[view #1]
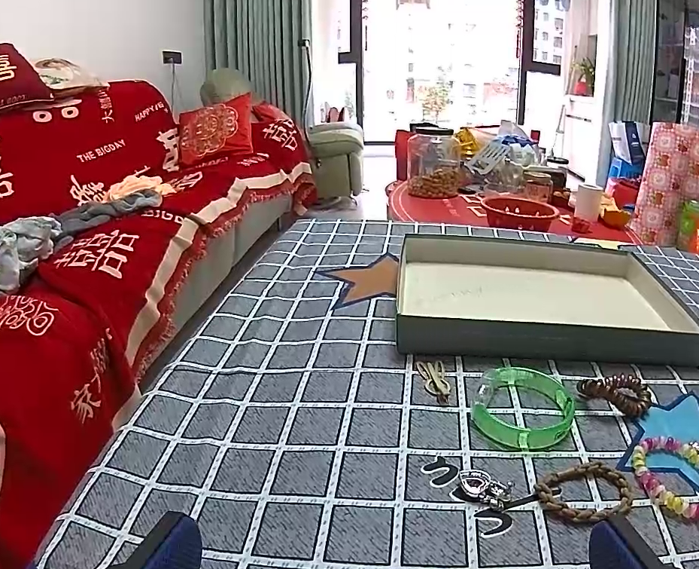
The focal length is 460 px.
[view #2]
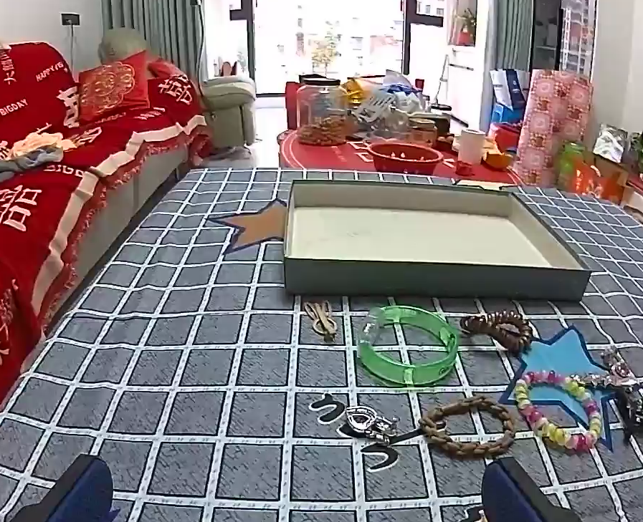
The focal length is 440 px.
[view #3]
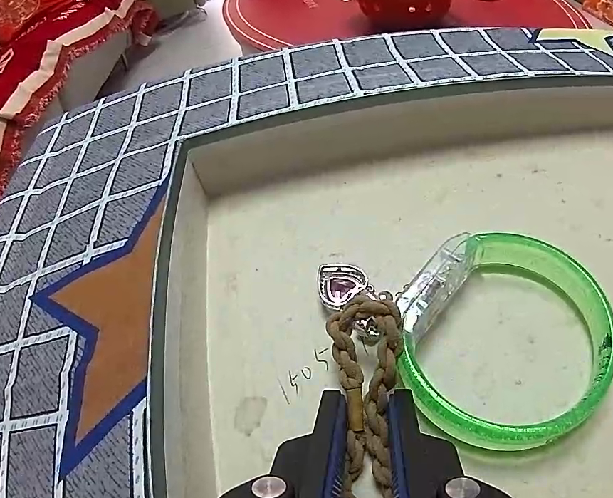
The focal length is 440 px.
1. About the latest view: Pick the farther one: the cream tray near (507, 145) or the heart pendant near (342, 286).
The cream tray is the more distant one.
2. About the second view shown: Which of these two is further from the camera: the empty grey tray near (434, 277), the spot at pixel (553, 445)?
I think the empty grey tray near (434, 277).
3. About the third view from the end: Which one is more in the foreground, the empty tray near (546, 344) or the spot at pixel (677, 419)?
I'd say the spot at pixel (677, 419).
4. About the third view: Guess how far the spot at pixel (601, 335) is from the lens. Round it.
The camera is 0.1 m from the spot at pixel (601, 335).
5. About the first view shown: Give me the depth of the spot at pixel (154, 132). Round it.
Its depth is about 2.1 m.
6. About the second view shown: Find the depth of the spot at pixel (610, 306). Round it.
The spot at pixel (610, 306) sits about 0.4 m away.
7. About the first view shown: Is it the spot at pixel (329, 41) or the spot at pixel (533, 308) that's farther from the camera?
The spot at pixel (329, 41) is further.
